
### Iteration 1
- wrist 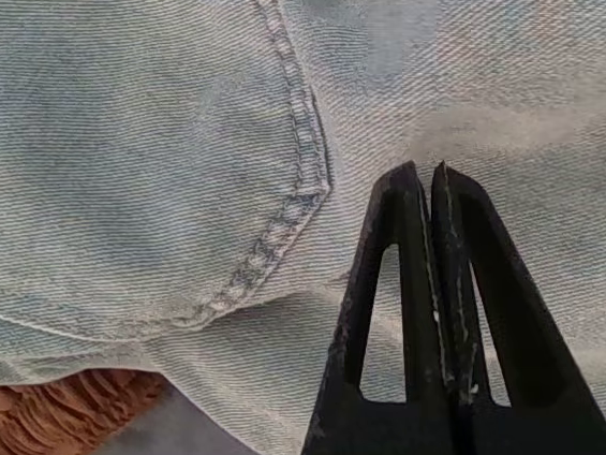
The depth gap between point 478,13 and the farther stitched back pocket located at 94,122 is 0.057m.
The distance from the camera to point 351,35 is 0.168m.
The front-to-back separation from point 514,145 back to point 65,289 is 0.038m.

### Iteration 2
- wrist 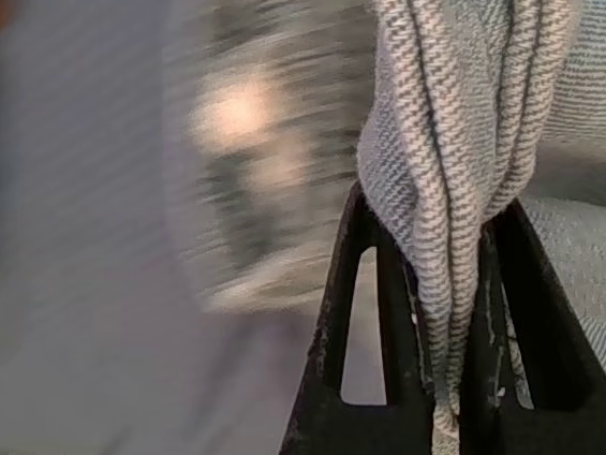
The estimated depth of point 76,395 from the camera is 0.365m.

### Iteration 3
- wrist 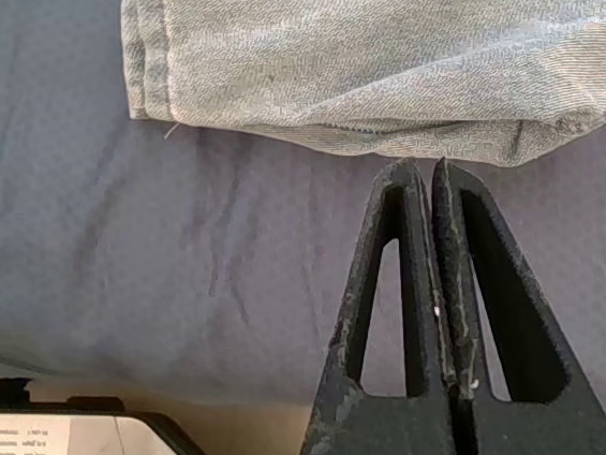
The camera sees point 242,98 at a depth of 0.333m.
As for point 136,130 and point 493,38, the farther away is point 136,130.
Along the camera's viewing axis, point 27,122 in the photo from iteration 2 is 0.298m out.
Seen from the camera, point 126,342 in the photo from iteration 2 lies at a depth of 0.337m.
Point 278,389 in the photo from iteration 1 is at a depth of 0.207m.
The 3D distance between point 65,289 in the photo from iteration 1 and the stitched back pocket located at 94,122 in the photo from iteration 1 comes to 0.047m.
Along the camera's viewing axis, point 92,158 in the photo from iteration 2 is 0.297m out.
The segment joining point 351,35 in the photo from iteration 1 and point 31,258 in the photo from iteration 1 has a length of 0.107m.
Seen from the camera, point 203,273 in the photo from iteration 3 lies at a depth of 0.359m.
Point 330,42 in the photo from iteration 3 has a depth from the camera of 0.328m.
